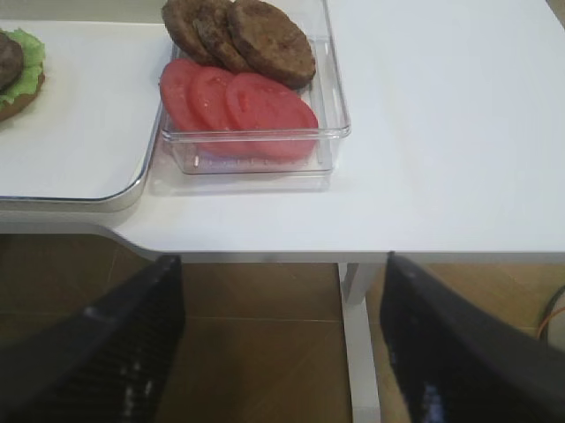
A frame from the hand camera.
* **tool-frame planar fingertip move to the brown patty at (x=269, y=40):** 1.1 cm to the left, 5.8 cm up
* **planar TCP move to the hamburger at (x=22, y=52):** 22.3 cm to the left, 4.7 cm up
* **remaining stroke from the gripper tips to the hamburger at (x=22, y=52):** 29.0 cm
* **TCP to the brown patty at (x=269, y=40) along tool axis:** 29.3 cm
